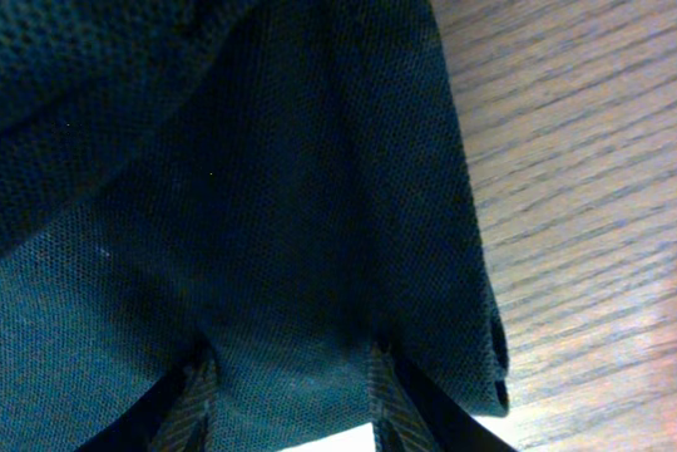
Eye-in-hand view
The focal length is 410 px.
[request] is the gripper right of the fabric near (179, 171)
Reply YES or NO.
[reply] YES
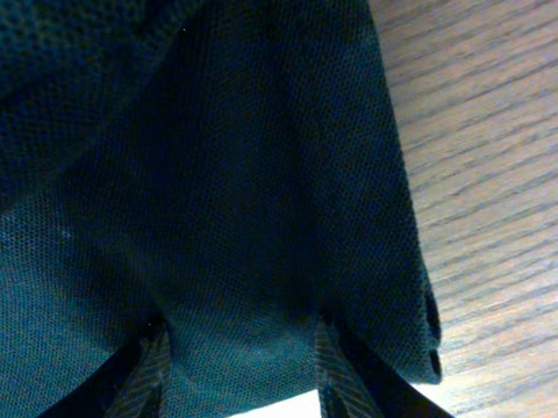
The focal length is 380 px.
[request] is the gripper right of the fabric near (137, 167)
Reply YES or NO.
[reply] YES
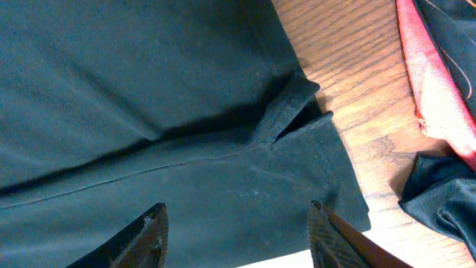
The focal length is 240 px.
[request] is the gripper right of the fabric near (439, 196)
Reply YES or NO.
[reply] NO
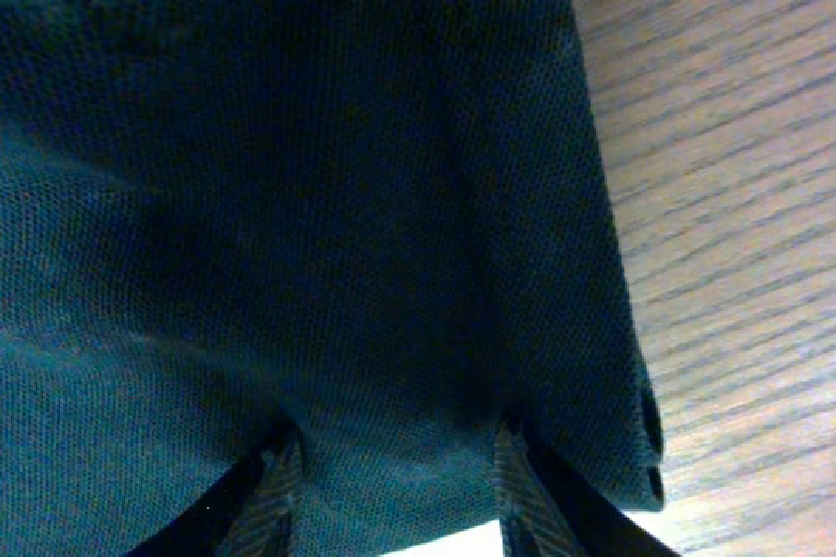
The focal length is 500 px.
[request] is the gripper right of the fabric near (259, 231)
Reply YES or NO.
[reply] YES
